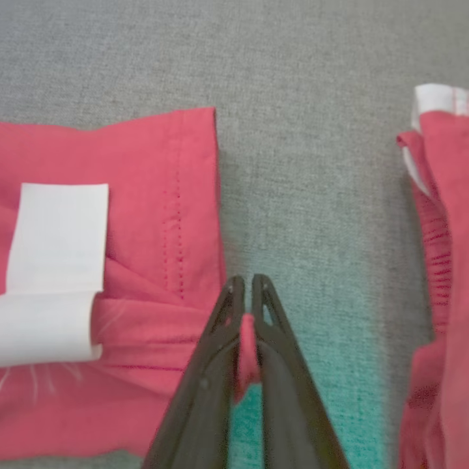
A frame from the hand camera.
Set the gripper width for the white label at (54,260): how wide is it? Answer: 0.027 meters
